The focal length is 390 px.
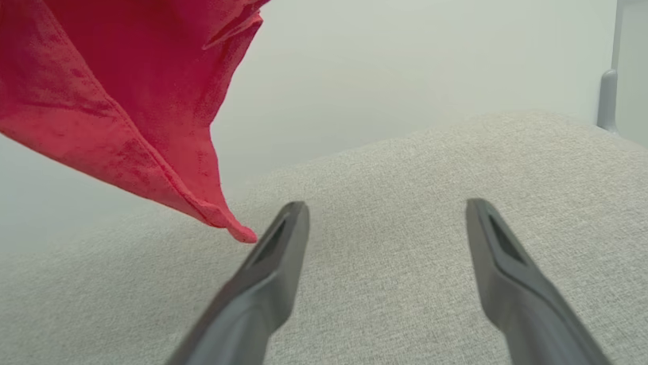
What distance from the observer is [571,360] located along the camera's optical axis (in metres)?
0.060

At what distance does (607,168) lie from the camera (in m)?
0.331

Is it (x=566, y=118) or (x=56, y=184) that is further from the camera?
(x=56, y=184)

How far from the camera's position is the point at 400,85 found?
2.628 feet

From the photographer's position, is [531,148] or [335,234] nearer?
[335,234]

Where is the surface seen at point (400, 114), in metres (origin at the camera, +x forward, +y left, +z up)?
(0.829, -0.164, 0.146)

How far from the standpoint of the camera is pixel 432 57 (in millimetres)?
780

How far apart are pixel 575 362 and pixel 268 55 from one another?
757 mm

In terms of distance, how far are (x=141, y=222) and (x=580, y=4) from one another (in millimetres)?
896

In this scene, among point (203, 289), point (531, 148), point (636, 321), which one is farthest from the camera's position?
point (531, 148)

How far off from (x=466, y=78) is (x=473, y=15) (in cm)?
12.5

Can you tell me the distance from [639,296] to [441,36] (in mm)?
659

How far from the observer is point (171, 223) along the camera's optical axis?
431 mm

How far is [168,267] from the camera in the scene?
0.358 meters

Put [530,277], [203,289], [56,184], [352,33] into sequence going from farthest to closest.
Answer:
1. [56,184]
2. [352,33]
3. [203,289]
4. [530,277]

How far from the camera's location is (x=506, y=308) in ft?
0.256

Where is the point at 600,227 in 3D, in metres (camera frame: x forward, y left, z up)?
(0.268, -0.205, -0.033)

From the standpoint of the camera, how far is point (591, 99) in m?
0.857

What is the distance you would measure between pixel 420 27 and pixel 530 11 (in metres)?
0.238

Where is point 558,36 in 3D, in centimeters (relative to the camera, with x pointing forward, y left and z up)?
(78.2, -50.1, 31.4)

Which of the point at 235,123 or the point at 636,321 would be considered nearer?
the point at 636,321

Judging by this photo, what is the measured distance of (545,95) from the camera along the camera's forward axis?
842mm

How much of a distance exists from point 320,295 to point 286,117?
574 mm
